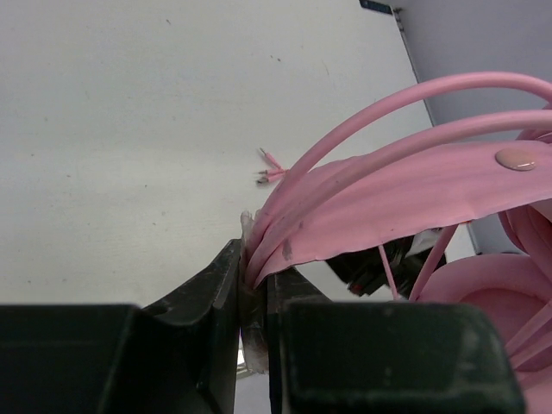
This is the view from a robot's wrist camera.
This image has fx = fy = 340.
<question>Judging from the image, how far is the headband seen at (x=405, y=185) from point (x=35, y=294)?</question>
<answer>Approximately 43.0 centimeters.</answer>
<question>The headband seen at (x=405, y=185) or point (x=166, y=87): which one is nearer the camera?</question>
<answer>The headband seen at (x=405, y=185).</answer>
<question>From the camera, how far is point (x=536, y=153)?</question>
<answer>Approximately 10.5 centimeters.</answer>
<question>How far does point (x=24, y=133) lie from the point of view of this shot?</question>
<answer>Approximately 42.1 centimeters.</answer>
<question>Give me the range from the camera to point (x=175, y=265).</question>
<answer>Approximately 46.0 centimeters.</answer>
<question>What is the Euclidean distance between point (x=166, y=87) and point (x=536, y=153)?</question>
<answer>Approximately 51.5 centimeters.</answer>
